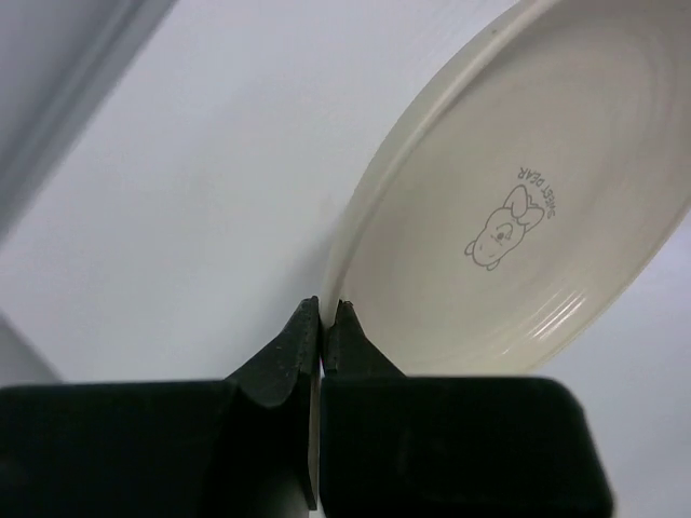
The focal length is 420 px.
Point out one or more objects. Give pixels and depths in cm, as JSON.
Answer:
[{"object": "cream-white plate", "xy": [518, 216], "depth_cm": 17.1}]

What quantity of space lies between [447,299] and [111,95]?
0.37 meters

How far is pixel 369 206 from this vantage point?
121 millimetres

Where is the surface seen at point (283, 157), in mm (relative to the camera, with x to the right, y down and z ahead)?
(-57, -89, 365)

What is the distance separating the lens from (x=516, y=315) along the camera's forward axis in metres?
0.21

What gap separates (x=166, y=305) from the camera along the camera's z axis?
413 mm

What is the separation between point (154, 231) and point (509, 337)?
333 mm

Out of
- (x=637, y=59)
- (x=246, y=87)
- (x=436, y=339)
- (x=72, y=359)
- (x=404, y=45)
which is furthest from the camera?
(x=72, y=359)

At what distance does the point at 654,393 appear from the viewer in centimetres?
33.9

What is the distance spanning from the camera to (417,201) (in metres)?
0.14

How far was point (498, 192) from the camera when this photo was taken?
0.16 m

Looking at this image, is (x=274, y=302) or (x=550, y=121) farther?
(x=274, y=302)

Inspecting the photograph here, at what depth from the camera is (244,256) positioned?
38.8 cm

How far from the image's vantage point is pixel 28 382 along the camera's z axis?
47.3cm

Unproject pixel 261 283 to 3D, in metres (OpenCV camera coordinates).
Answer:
(-0.081, 0.022, 0.389)

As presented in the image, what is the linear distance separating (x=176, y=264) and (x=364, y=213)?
0.33m

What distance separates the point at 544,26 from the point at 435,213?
0.205 ft

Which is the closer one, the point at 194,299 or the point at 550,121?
the point at 550,121
